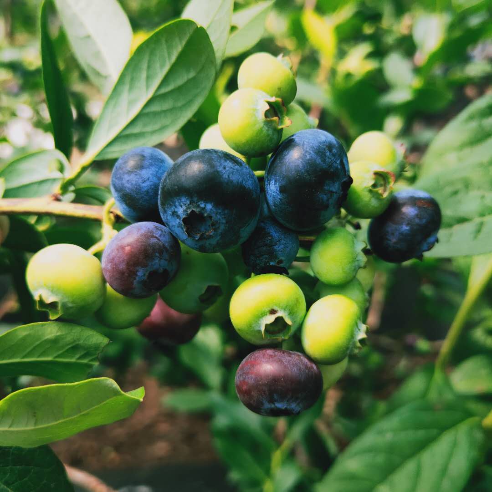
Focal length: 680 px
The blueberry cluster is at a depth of 0.112 m.
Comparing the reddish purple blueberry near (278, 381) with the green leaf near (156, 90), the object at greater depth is the green leaf.
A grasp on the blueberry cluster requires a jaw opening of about 0.066 m.
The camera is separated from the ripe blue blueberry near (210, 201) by 0.101 m.
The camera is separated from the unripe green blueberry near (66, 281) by 0.109 m.
